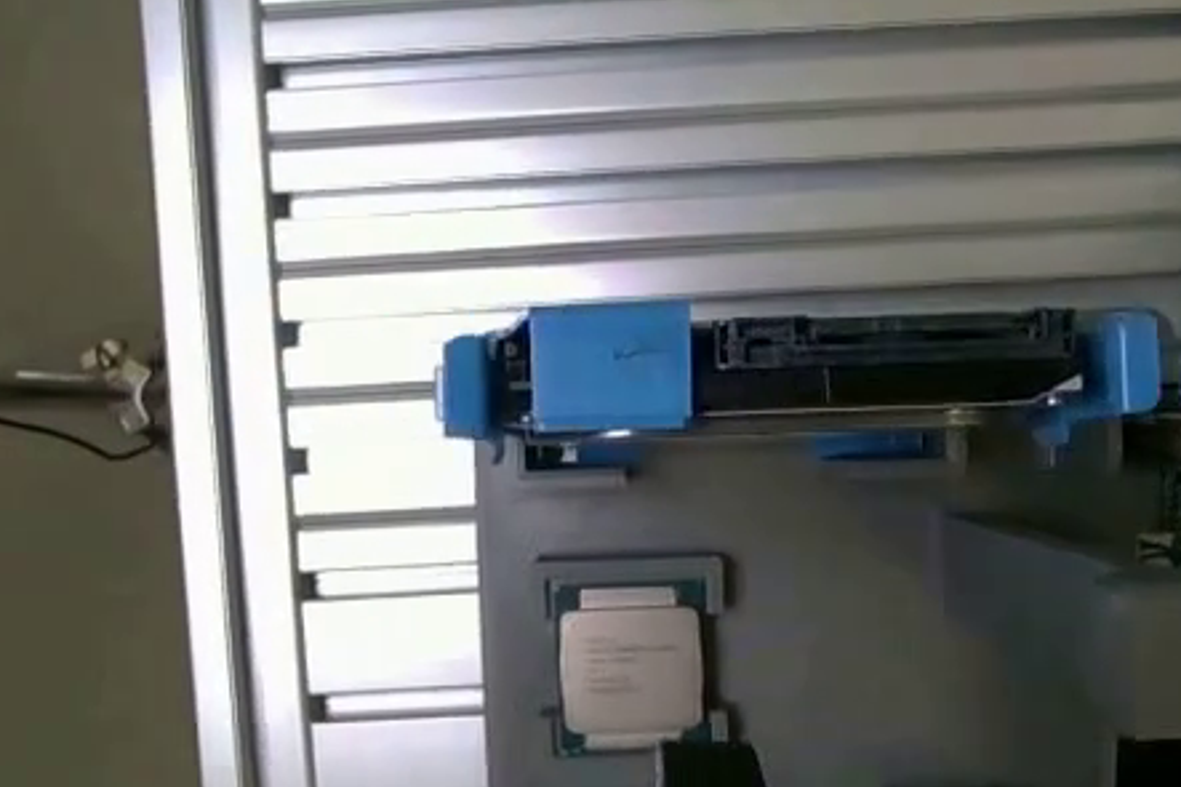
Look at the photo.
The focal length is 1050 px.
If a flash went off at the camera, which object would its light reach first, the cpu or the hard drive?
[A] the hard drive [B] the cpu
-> [A]
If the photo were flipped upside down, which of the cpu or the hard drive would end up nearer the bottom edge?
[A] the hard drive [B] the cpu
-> [A]
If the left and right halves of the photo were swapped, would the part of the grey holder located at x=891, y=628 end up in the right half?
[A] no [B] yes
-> [A]
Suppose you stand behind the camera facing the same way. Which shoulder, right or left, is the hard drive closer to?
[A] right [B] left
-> [A]
